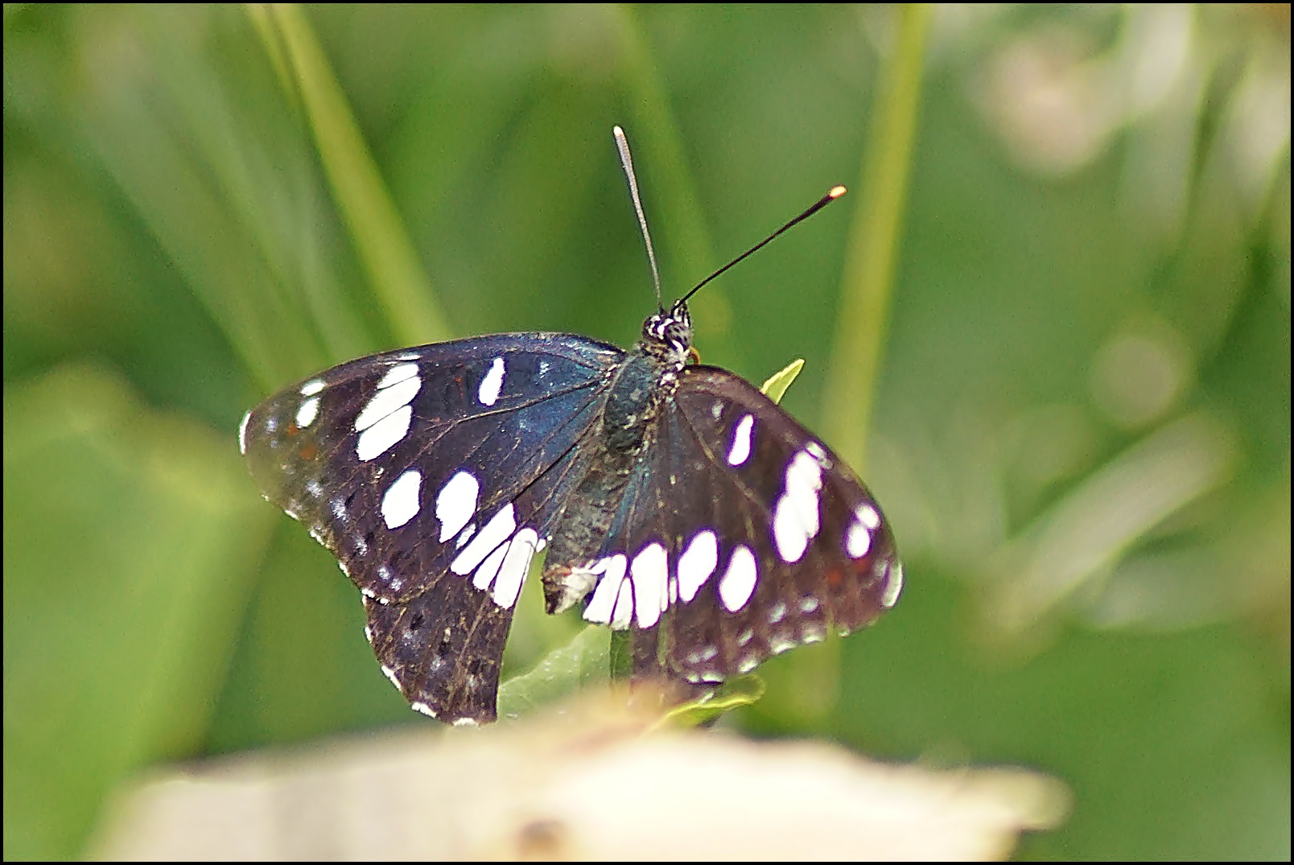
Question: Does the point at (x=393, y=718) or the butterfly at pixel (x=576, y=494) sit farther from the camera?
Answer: The point at (x=393, y=718).

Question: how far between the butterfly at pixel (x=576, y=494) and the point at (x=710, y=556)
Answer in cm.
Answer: It's about 1.2 cm.

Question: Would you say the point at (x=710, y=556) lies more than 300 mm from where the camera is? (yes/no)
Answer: no

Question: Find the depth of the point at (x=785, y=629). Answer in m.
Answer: 0.131 m or so.

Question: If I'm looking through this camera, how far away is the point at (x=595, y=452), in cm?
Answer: That's 14.4 cm.

